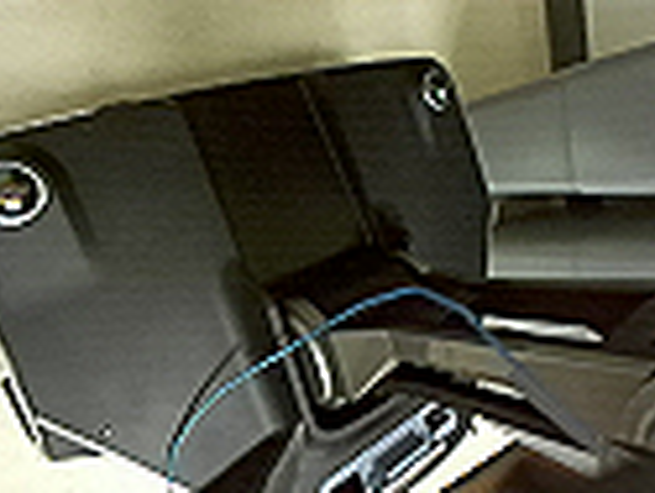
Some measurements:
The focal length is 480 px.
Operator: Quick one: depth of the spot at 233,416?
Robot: 50.8 cm.
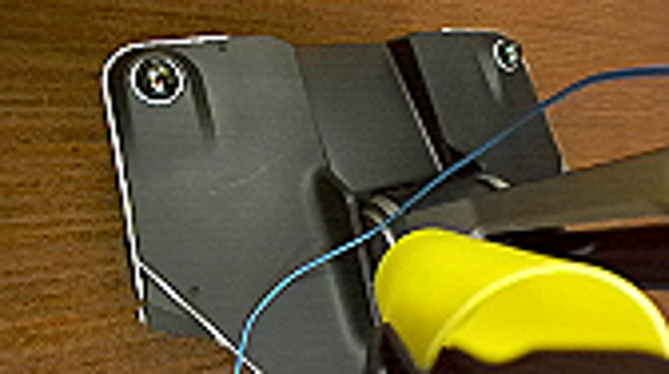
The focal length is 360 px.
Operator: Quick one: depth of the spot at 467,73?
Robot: 57.9 cm.
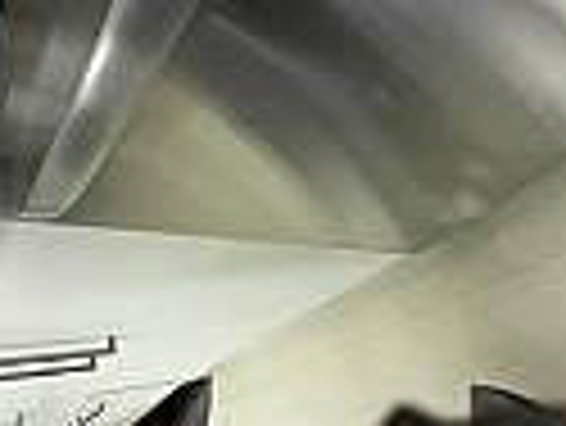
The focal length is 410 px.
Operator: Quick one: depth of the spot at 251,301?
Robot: 81.2 cm.
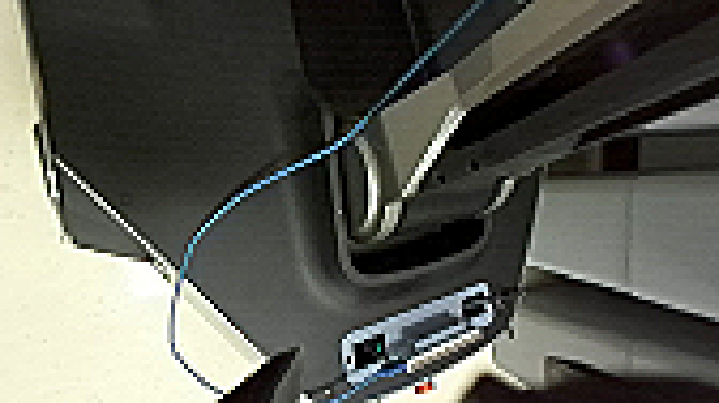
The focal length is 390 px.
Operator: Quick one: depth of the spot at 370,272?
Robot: 39.9 cm.
